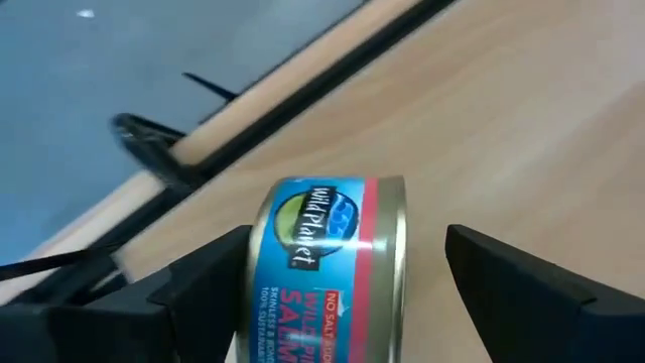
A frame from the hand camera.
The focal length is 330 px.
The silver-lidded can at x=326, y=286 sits 1.3 inches from the gripper's fingertips.
